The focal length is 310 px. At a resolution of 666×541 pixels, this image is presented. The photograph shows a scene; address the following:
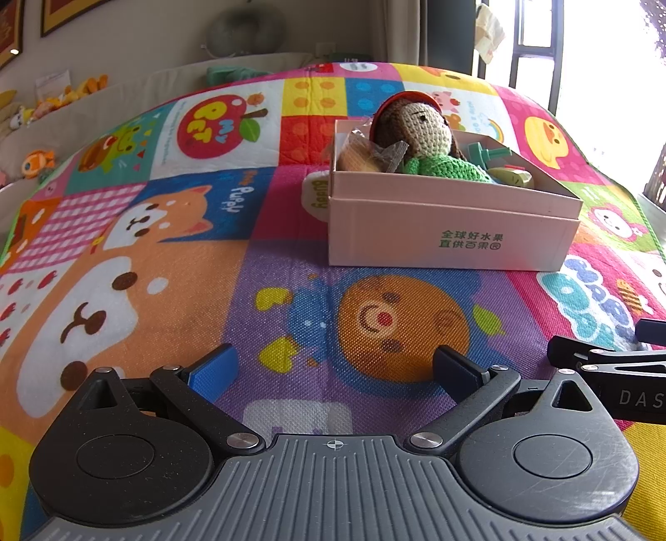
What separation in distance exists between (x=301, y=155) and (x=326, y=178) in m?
0.081

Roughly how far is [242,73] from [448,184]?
965mm

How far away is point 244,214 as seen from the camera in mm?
282

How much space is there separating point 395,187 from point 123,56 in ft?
5.198

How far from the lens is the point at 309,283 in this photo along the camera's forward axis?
0.673ft

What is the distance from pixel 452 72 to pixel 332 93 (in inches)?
11.12

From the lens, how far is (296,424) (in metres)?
0.127

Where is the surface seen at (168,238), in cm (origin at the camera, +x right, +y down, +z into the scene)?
(-14.8, -3.2, 24.8)

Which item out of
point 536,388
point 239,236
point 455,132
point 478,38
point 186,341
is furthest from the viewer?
point 478,38

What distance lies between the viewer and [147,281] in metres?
0.199

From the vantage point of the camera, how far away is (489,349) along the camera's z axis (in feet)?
0.526

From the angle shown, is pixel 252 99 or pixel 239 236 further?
pixel 252 99

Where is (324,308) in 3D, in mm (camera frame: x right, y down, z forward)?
(-6, 21, 187)

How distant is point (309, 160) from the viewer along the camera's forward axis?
409 millimetres

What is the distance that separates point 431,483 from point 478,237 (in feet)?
0.611

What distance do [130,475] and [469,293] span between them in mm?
207

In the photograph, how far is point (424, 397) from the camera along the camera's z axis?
13.8cm

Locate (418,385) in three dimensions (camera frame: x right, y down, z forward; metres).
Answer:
(0.042, 0.055, 0.144)

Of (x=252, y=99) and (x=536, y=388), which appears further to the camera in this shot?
(x=252, y=99)

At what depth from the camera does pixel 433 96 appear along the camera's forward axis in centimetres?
45.0

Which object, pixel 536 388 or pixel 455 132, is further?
pixel 455 132

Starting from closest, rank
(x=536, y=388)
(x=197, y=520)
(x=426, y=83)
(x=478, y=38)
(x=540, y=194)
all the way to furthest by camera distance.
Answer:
(x=197, y=520) → (x=536, y=388) → (x=540, y=194) → (x=426, y=83) → (x=478, y=38)

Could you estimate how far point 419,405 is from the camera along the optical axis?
0.443ft
